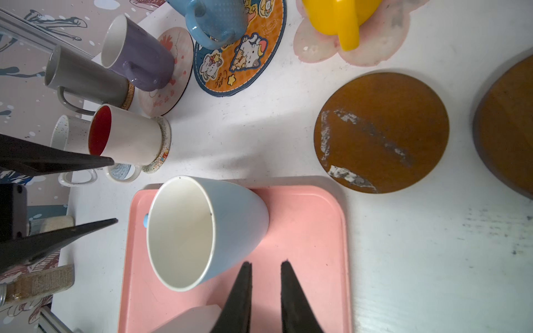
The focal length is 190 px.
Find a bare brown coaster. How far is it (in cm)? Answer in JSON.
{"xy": [382, 126], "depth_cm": 17.3}
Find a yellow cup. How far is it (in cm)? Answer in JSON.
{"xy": [337, 17], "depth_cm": 14.4}
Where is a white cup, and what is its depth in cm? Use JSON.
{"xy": [125, 134], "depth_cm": 28.8}
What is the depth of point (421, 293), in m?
0.154
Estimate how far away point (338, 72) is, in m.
0.211
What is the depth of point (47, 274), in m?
0.436
